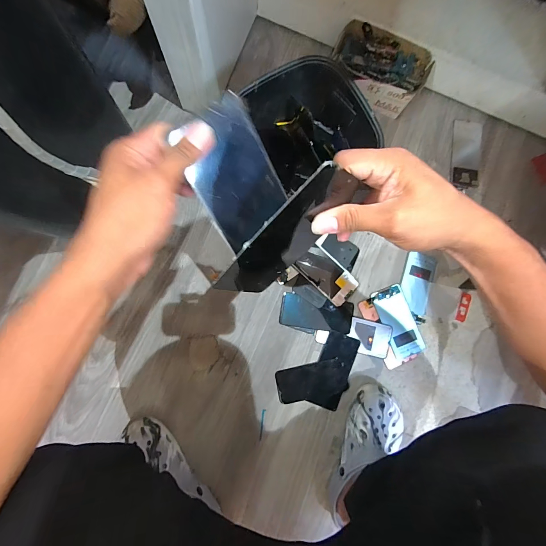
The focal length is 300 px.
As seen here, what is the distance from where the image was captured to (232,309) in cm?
63.9

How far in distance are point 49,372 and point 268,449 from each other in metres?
0.52

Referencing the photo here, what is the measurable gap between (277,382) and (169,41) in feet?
2.10

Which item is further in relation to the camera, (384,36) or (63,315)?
(384,36)

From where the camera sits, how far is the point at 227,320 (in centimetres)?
63.5

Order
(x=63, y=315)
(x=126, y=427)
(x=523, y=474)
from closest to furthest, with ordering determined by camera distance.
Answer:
(x=63, y=315)
(x=523, y=474)
(x=126, y=427)

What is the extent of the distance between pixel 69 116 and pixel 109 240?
248 mm

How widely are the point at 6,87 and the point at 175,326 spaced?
0.45m

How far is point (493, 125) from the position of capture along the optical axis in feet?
2.42

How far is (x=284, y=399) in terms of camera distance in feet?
2.06

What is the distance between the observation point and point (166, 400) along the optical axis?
60.7 centimetres

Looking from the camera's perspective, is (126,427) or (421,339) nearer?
(126,427)

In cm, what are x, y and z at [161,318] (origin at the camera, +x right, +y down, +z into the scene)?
(-22.8, 9.3, 62.3)

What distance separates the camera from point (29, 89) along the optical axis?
30.3 centimetres

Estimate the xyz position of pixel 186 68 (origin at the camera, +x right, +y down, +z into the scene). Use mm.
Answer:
(-149, -353, 523)

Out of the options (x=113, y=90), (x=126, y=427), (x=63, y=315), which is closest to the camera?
(x=63, y=315)

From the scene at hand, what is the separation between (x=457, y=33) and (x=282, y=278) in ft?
1.99

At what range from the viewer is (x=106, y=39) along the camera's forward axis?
67.0 cm

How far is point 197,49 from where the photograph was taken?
0.48 meters

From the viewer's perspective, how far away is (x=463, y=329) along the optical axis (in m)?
0.68

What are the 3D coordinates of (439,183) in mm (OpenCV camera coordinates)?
(129, -70, 236)

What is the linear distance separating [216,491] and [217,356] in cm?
26.1
